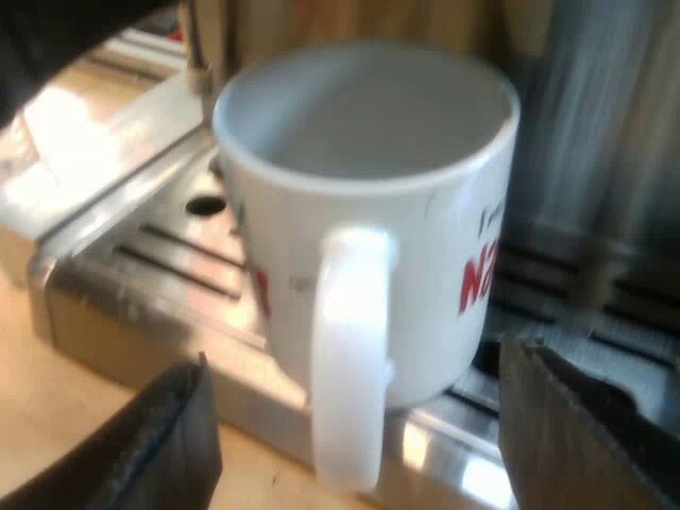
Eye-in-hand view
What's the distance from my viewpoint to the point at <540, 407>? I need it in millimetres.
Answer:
The camera is 104 mm from the point at <540, 407>.
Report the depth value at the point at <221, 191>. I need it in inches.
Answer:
11.9 in from the camera.
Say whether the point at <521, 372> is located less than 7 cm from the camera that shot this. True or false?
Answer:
False.
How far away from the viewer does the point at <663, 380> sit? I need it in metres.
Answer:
Maybe 0.218 m.
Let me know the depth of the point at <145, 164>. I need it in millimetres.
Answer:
The point at <145, 164> sits about 331 mm away.
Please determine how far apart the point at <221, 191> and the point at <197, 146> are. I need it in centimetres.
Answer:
About 4.7 cm apart.
